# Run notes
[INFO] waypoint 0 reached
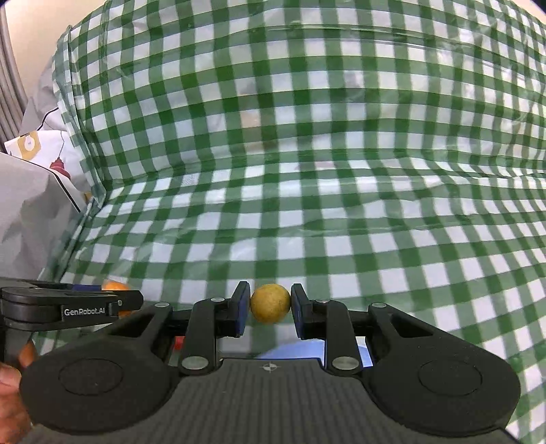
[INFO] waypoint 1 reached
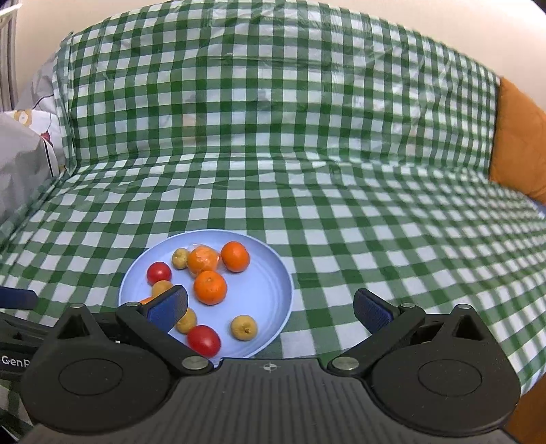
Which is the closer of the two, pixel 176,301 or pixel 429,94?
Pixel 176,301, it seems.

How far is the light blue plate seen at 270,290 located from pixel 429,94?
My estimate is 28.4 inches.

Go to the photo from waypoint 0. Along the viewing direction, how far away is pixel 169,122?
About 16.4 inches from the camera.

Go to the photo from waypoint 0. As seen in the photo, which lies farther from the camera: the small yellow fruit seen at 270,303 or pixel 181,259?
Pixel 181,259, it's more distant.

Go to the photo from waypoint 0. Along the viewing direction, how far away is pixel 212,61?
13.6 inches.

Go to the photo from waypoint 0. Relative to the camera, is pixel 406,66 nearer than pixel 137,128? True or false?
true

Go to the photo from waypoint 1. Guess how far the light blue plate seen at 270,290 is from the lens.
Roughly 11.7 inches from the viewpoint.

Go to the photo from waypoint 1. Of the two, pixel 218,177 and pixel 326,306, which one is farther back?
Pixel 218,177, by depth.

